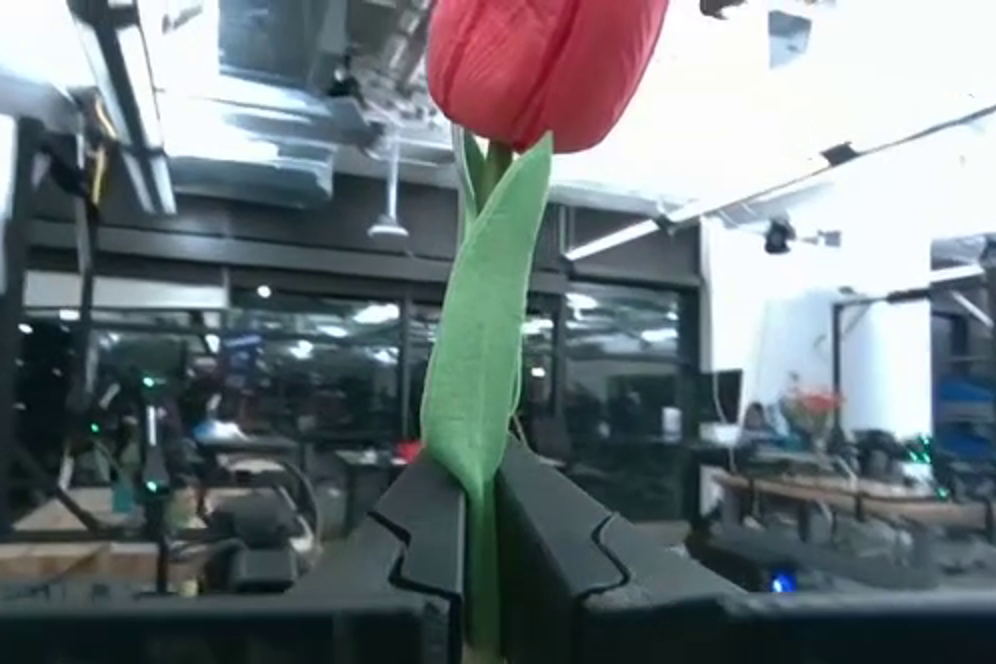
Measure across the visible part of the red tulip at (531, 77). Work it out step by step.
Real span ≈ 3.4 cm
Edges: (429, 77), (643, 77)
Span in the image = 643 − 429 = 214 px
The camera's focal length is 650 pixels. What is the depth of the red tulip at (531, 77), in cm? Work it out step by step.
Depth = focal length × real span ÷ span in the image = 650 × 3.4 ÷ 214 = 10.3 cm
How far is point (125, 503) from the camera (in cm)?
181.4
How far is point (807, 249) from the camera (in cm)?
533.0
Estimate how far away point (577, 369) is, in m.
5.146
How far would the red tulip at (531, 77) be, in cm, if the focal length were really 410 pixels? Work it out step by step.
Depth = focal length × real span ÷ span in the image = 410 × 3.4 ÷ 214 = 6.5 cm
